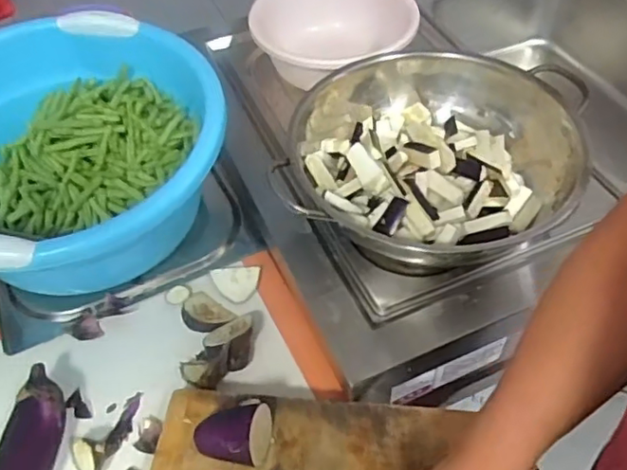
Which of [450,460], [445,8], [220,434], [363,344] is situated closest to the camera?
[450,460]

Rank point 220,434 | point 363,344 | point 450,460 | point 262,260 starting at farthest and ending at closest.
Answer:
point 262,260 > point 363,344 > point 220,434 > point 450,460

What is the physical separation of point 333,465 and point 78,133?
0.502 m

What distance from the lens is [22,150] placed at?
0.752m

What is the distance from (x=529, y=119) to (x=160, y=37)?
47.8cm

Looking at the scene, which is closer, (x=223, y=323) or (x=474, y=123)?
(x=223, y=323)

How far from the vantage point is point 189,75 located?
0.744 meters

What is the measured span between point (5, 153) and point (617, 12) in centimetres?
119.8

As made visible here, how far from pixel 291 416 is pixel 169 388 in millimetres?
148

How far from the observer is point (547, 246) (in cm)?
66.2

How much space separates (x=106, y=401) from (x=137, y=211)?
8.27 inches

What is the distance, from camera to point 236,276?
2.365 ft

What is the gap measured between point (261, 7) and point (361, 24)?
0.615 feet

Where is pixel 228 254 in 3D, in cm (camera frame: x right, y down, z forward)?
(-10.8, 2.5, 75.3)

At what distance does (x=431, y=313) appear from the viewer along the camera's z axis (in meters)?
0.613

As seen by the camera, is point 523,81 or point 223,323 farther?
point 523,81

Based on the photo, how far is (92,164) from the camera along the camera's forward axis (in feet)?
2.456

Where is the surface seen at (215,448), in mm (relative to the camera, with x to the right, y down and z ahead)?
(-86, 189, 527)

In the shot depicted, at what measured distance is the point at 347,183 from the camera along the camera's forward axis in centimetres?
67.7

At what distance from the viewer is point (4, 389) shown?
63.9cm

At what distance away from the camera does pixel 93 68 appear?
79.2 centimetres

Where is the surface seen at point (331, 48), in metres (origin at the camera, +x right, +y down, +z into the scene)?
(0.030, -0.310, 0.990)

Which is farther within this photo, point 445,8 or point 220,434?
point 445,8
